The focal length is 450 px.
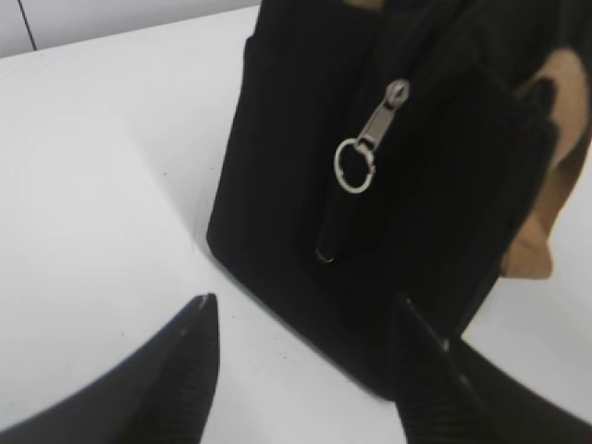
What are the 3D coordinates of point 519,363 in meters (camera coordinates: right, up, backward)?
(0.105, -0.074, -0.218)

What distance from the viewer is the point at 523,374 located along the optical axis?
8.51 inches

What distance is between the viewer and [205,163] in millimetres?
263

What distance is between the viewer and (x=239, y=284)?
223 mm

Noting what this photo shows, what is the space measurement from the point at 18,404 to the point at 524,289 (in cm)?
23.9

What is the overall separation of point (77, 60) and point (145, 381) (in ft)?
0.88

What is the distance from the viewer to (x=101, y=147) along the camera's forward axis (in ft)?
0.83

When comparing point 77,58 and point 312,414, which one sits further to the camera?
point 77,58

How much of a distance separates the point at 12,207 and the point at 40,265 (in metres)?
0.04

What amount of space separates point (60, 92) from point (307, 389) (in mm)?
219

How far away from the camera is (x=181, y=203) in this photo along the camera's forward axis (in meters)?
0.24

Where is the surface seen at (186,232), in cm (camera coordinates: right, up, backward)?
(-5.8, -1.2, -23.4)

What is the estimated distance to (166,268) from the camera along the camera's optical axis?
21.8 centimetres

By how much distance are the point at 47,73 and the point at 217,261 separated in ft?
0.53

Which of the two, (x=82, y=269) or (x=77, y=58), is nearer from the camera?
(x=82, y=269)

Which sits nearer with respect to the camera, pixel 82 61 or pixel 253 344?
pixel 253 344

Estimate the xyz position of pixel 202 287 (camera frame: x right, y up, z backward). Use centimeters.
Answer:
(-4.6, -3.7, -21.7)

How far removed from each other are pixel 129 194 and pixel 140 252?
0.04 meters

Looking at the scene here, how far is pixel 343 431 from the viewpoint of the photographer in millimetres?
189

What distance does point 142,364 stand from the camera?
0.08 metres

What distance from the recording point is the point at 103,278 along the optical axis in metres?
0.21
